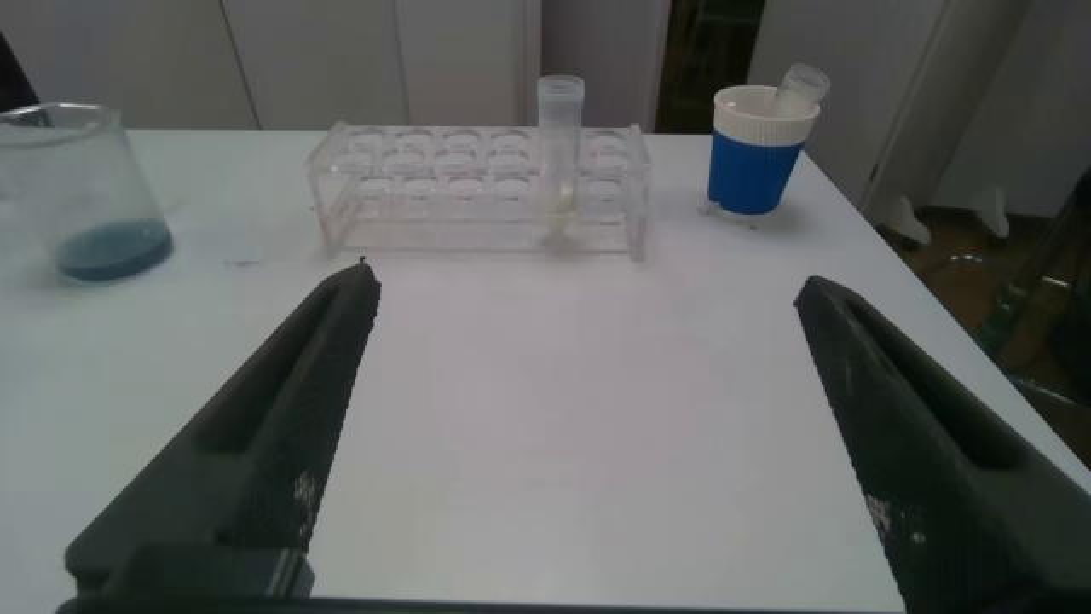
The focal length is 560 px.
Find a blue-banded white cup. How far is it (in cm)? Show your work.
Location: (759, 139)
Edge pixels: (758, 214), (768, 88)
Size in the image = sqrt((768 - 758)^2 + (214 - 88)^2) = 126 px
Actual size ≈ 10.0 cm
Depth = focal length * actual size / size in the image = 560 * 10.0 / 126 = 44.4 cm
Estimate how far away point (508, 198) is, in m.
0.394
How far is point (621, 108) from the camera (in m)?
1.233
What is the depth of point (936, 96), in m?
1.422
